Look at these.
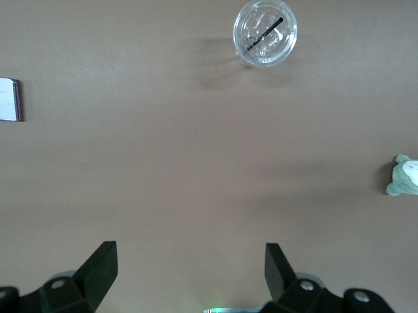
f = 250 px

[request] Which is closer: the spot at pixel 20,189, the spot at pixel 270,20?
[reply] the spot at pixel 270,20
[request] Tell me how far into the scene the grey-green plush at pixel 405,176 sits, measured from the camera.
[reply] 529 mm
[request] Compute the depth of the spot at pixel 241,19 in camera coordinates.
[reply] 377 mm
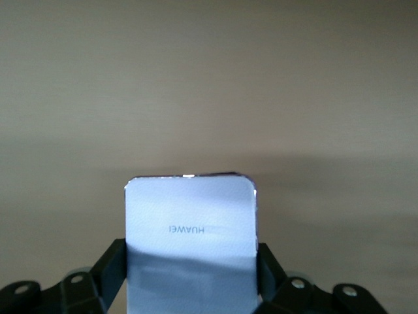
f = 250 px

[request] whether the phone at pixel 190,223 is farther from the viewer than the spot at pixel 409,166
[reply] no
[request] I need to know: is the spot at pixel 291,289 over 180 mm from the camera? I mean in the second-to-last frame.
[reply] no
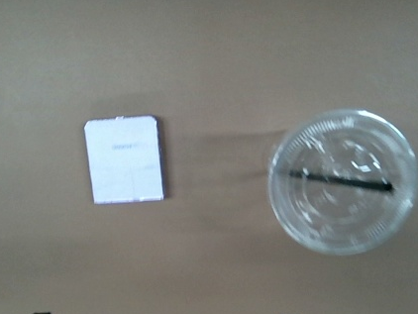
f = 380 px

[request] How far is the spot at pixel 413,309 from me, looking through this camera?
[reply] 416 mm
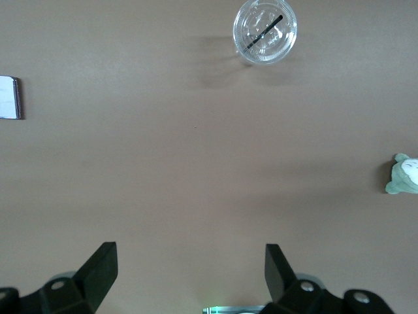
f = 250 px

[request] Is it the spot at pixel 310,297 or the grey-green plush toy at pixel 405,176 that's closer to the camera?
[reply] the spot at pixel 310,297
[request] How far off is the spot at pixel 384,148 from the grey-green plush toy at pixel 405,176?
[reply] 74 mm
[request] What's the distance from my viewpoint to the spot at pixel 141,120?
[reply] 548 mm
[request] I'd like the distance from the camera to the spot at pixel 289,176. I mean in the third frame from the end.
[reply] 218 mm
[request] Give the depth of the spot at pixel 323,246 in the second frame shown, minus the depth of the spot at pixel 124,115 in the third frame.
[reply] -175 mm
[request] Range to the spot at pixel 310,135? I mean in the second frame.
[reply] 214 mm
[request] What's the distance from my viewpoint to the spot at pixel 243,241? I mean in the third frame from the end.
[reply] 125 mm
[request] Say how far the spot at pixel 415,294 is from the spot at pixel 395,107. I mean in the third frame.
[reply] 205 mm
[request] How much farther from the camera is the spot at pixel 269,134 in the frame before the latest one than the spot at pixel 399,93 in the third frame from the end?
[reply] 188 mm
